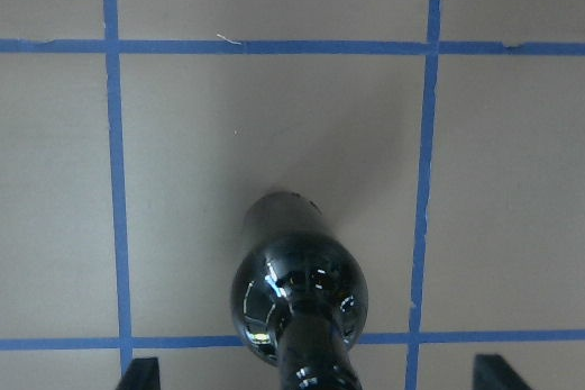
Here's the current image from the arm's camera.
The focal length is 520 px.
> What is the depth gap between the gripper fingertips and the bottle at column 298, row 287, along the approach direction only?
9.1 centimeters
